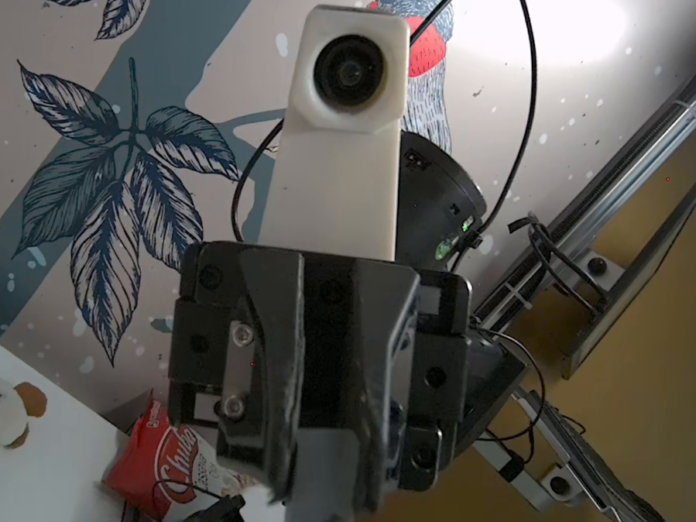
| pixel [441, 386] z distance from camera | 185 millimetres. |
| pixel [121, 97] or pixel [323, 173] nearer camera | Pixel [323, 173]. |
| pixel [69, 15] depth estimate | 537 millimetres. |
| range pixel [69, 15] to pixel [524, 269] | 665 millimetres. |
